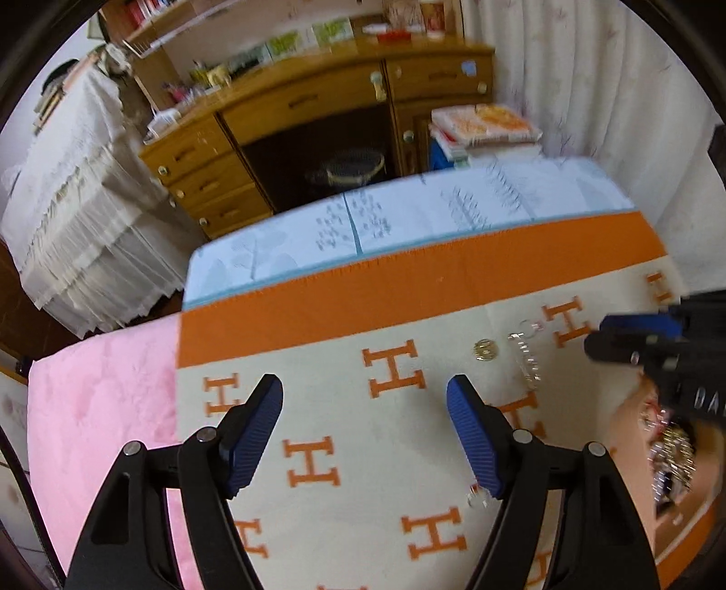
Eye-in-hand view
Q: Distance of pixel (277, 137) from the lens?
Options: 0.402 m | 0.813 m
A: 0.813 m
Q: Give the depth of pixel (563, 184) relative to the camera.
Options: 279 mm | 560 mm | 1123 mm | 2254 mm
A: 279 mm
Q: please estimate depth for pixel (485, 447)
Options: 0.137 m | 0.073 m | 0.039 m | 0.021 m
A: 0.073 m
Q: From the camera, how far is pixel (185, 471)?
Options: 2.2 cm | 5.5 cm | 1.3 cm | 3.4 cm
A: 5.5 cm
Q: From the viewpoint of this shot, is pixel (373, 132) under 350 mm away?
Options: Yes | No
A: No
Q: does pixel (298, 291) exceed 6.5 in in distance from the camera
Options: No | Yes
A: Yes
